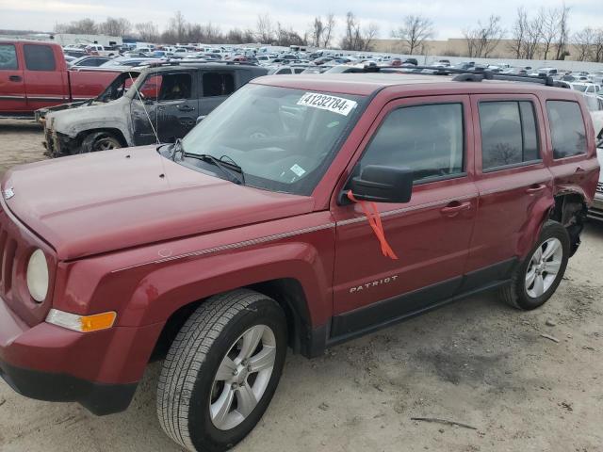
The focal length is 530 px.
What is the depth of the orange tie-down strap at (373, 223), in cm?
293.6
